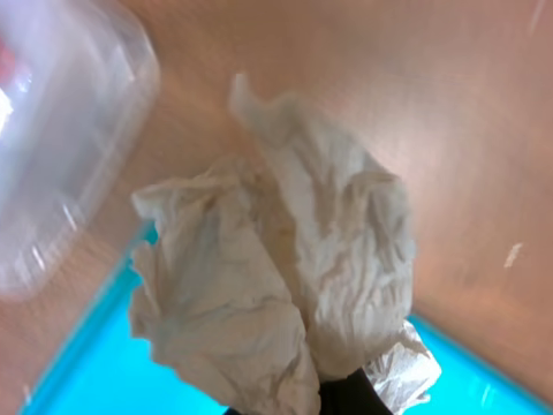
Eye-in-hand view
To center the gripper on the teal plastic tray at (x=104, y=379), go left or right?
left
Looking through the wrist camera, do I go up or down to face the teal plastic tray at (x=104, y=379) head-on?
down
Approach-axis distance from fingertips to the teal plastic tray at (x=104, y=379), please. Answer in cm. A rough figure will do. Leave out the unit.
11
